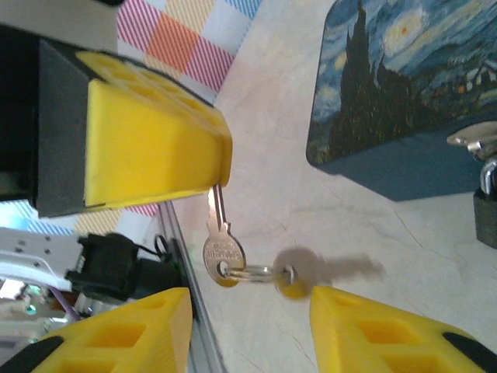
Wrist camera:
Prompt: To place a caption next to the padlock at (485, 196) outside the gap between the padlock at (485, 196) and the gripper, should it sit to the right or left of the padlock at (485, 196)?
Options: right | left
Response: right

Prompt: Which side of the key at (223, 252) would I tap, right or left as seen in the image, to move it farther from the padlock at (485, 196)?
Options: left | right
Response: right

